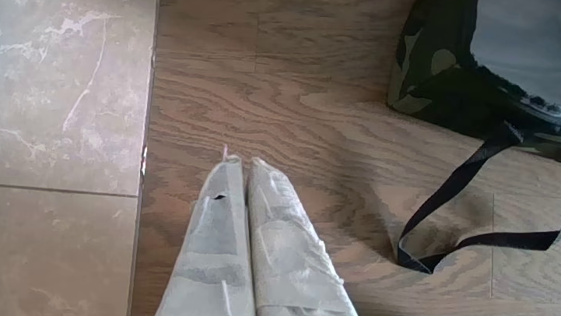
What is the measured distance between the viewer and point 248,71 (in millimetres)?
646

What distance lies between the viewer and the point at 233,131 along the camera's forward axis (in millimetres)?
628

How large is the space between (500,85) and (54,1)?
0.519 metres

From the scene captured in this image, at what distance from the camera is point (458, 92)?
55.7 cm

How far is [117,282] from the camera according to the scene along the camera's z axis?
565 mm

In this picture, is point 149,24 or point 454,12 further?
point 149,24

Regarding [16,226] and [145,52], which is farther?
[145,52]

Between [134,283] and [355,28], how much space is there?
42.5 cm

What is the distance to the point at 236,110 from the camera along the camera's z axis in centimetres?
63.4

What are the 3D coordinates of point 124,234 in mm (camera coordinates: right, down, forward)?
(-187, 92, 578)

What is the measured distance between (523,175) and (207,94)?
1.327ft

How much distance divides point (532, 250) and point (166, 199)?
45.0 cm

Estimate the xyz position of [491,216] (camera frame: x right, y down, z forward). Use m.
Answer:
(0.255, 0.075, 0.659)

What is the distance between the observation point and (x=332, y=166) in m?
0.640

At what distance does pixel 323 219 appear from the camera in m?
0.623

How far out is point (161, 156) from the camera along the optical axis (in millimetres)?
606

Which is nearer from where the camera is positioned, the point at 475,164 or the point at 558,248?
the point at 475,164
